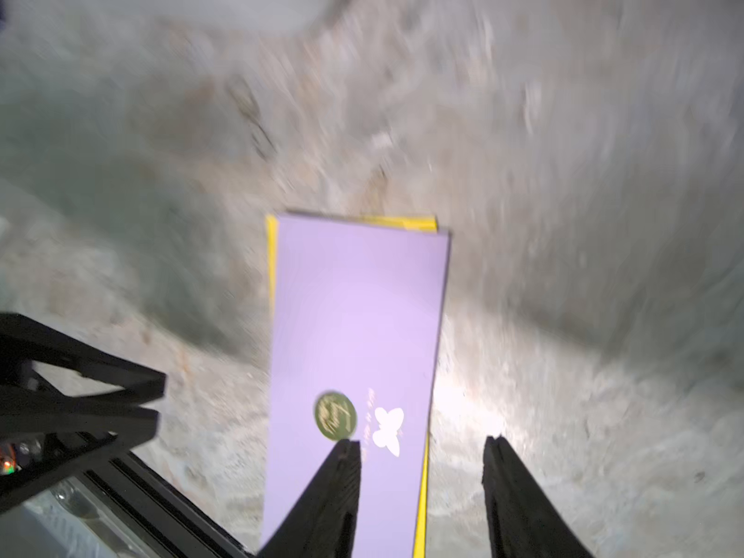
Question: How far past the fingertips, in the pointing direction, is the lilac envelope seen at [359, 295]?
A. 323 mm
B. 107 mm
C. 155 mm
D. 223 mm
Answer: B. 107 mm

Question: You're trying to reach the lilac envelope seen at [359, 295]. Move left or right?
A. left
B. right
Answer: A. left

